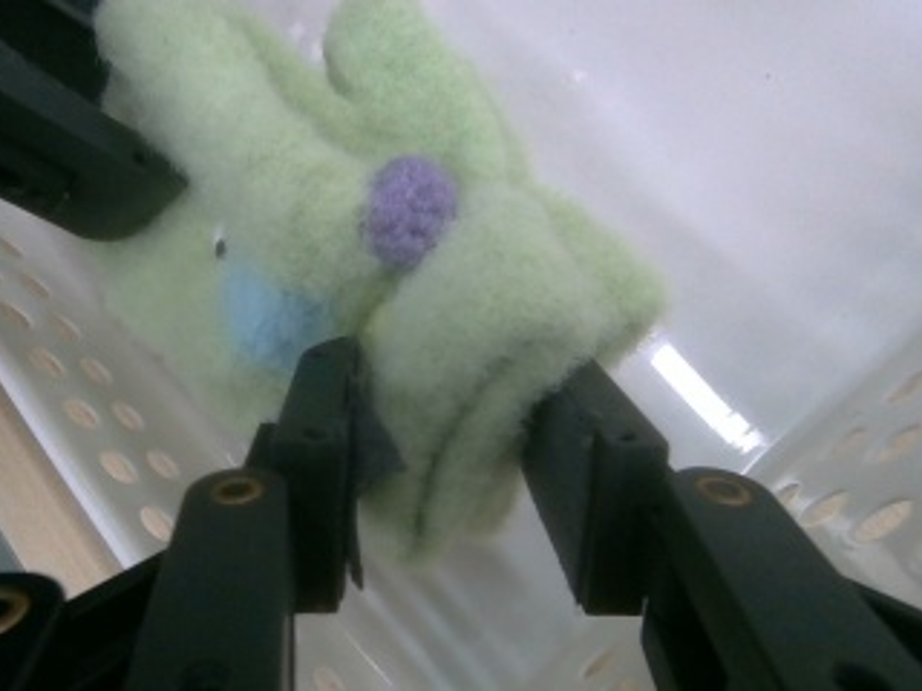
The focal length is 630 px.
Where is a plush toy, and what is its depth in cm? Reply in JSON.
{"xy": [367, 223], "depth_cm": 8.5}
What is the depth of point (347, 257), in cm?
8.6
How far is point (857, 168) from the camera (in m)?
0.143
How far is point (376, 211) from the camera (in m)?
0.085
